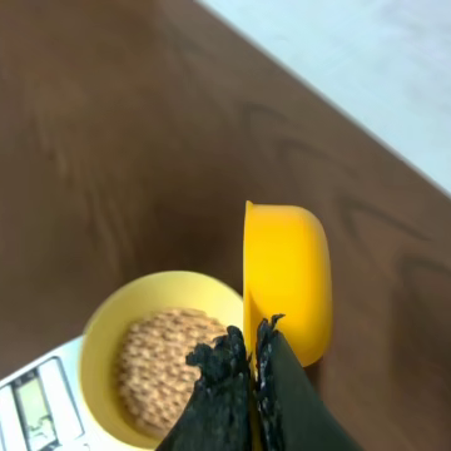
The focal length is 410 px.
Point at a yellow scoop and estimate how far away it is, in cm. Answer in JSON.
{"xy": [286, 254], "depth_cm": 13.3}
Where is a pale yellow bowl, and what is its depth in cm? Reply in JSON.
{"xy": [174, 288], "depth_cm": 30.8}
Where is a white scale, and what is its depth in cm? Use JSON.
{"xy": [38, 415], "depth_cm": 30.3}
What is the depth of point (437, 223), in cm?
42.8
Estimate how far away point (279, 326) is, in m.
0.128
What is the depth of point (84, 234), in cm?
42.4
